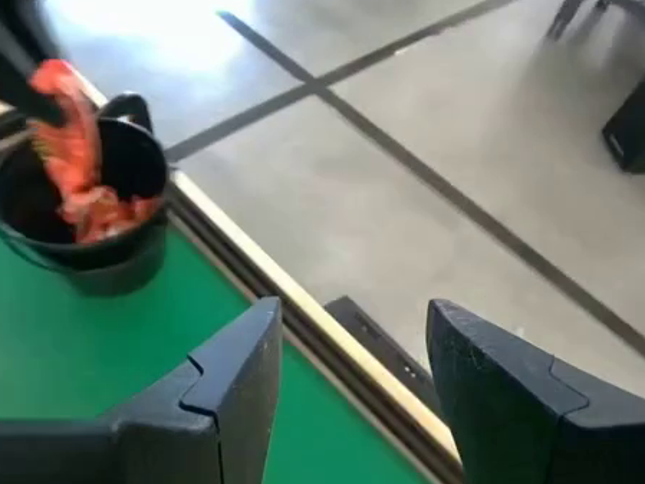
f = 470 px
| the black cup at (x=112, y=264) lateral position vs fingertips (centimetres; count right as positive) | -19.1 |
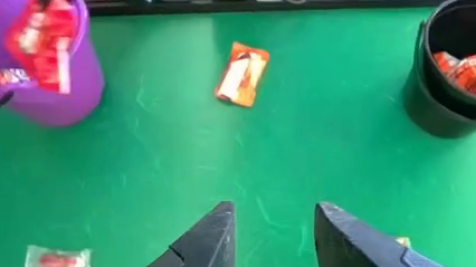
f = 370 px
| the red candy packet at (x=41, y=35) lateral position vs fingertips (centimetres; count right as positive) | -21.9 |
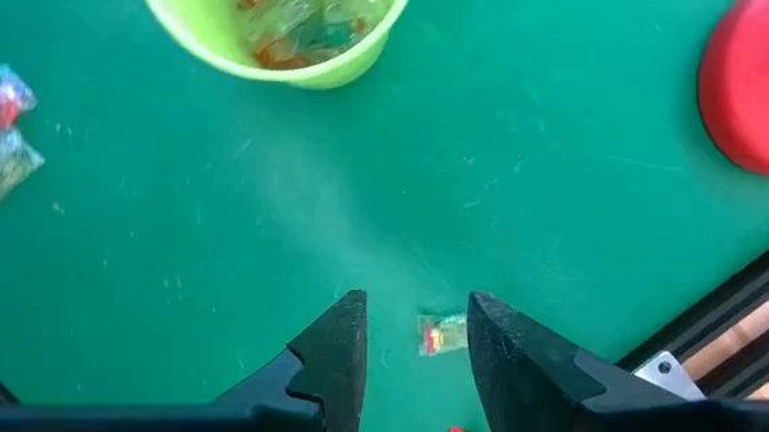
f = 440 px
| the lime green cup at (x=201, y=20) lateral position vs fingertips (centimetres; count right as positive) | -11.6 |
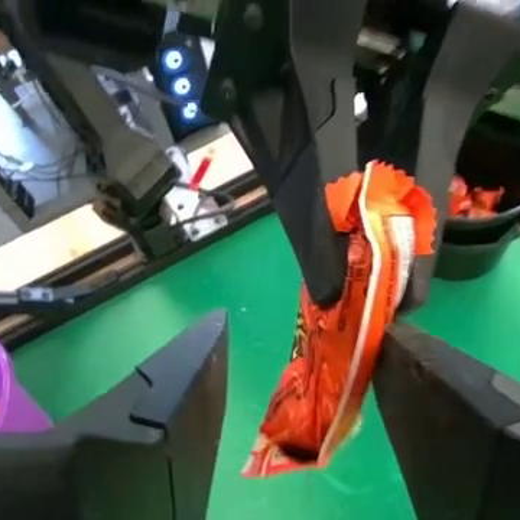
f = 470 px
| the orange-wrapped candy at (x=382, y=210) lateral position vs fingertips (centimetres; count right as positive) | 1.4 |
